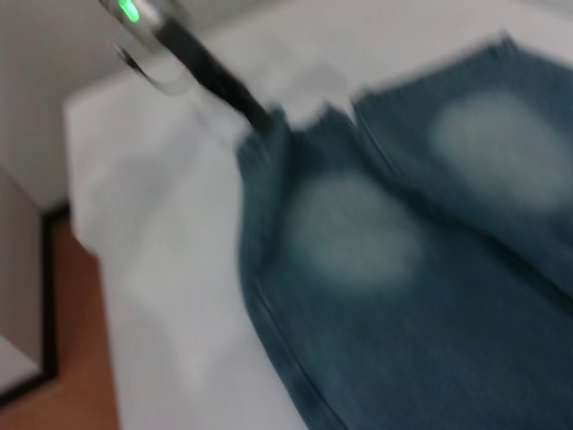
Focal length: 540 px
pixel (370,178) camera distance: 20.4 inches
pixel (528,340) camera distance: 13.9 inches
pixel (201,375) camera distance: 16.5 inches
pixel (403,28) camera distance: 28.4 inches
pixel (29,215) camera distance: 71.3 inches
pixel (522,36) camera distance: 24.2 inches
